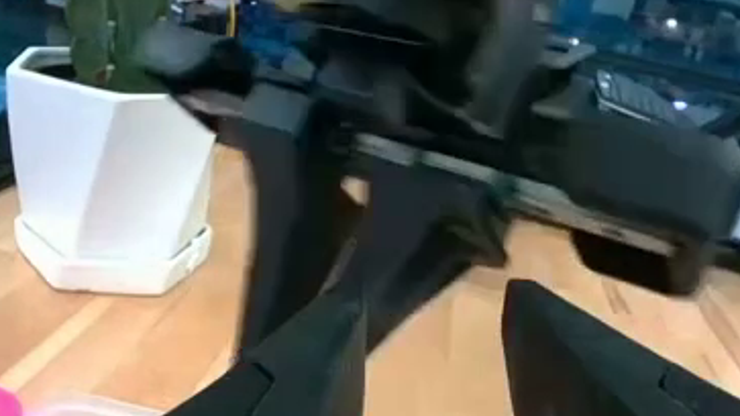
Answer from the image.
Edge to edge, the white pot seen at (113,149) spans 12 centimetres.
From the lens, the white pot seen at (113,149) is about 39 centimetres away.
